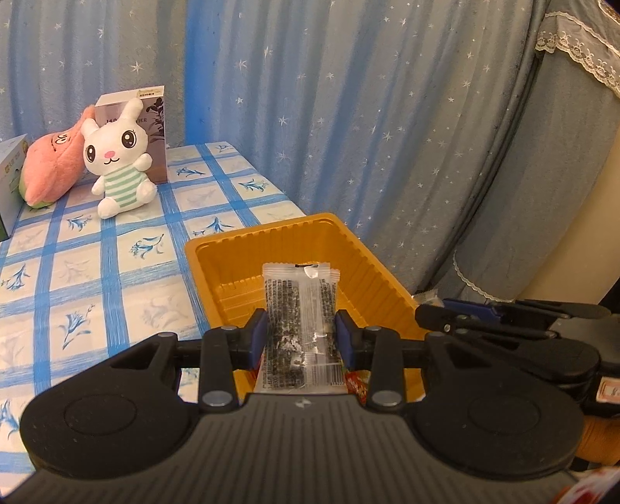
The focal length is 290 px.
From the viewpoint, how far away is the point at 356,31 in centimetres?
58.2

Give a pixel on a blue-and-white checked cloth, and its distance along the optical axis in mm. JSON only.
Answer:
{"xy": [116, 271], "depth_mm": 349}

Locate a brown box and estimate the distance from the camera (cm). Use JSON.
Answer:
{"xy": [152, 127], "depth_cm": 45.0}

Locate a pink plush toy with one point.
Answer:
(50, 173)

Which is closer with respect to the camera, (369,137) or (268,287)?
(268,287)

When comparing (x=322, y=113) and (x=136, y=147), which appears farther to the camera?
(x=322, y=113)

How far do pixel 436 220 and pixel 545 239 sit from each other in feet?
1.631

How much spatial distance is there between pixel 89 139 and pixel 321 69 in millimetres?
571

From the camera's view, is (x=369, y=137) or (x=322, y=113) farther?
(x=369, y=137)

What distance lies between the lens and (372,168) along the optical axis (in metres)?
0.972

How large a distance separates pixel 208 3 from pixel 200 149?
1.311ft

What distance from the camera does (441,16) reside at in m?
0.604

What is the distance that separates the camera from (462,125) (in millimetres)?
910

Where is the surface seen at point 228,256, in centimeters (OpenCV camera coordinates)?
(-9.3, 1.4, 35.8)

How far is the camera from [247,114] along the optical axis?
28.19 inches

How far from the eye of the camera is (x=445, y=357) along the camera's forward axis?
0.076 meters

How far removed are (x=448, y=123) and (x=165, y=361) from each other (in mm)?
1132

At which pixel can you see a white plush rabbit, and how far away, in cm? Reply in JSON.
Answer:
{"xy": [119, 162], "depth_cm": 39.2}

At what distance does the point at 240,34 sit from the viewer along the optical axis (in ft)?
1.869

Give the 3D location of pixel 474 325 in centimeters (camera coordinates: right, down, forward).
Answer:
(10.5, 4.9, 14.9)

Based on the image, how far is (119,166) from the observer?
39.5cm
